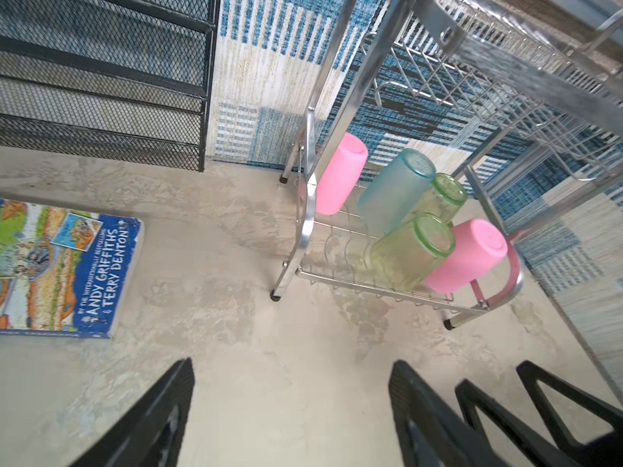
am i left of the pink cup seen at 481,250
Answer:
Yes
How far does the arm still need to advance before the fingertips are even with the pink cup seen at 481,250 in cm?
Answer:
Approx. 23.1 centimetres
